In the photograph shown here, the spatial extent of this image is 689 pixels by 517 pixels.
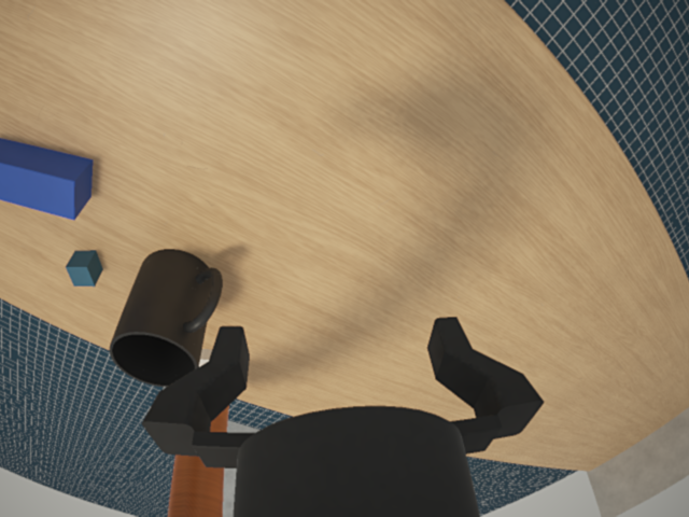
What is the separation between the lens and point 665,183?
3.904 feet

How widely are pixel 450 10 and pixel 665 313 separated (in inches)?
25.76

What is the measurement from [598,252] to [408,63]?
348mm

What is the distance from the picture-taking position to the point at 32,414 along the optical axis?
1881mm

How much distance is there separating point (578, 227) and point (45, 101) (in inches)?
22.42

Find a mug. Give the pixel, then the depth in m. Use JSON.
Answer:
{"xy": [167, 316], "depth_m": 0.327}

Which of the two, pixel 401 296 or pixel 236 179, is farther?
pixel 401 296

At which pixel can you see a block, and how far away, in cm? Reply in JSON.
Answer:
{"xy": [34, 177], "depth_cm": 27.3}

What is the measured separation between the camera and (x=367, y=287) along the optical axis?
449 mm

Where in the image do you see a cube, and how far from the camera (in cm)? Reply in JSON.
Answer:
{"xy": [84, 268], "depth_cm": 36.0}

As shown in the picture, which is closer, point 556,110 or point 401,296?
point 556,110

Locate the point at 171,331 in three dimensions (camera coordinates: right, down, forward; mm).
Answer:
(-146, 62, 319)

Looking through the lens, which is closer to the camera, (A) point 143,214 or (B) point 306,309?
(A) point 143,214

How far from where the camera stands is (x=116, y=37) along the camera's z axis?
0.25 metres

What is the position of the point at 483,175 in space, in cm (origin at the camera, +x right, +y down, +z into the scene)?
(13.5, -8.0, 36.9)

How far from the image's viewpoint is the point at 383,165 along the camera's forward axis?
355 mm

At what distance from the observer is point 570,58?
2.954ft

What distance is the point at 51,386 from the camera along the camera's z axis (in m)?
1.67

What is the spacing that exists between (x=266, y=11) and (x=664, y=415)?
4.865ft

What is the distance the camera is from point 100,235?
1.212 ft
